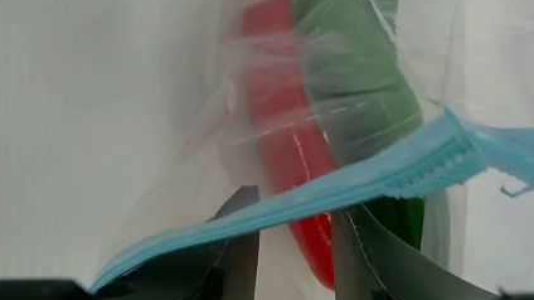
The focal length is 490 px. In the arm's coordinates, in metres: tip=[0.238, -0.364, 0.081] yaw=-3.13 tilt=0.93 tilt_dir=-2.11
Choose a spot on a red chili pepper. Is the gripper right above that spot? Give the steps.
Red chili pepper: pixel (292, 146)
Going straight down, the gripper lands at: (204, 167)
Gap right in the image ≈ 0.029 m
Gap up in the image ≈ 0.009 m
Image right, in the arm's axes = (cos(yaw), sin(yaw)) = (cos(-3.13), sin(-3.13)) = (-1.000, -0.012)
Image up, in the arm's axes = (-sin(yaw), cos(yaw)) = (0.012, -1.000)
Move = gap right × image right + gap up × image up = 0.029 × (-1.000, -0.012) + 0.009 × (0.012, -1.000) = (-0.029, -0.009) m
Goal = tip + move = (0.238, -0.364) + (-0.029, -0.009) = (0.209, -0.373) m
Length of the move = √((-0.029)² + (-0.009)²) = 0.030 m
Lined up (within 0.02 m)? 0.030 ≥ 0.02, so no
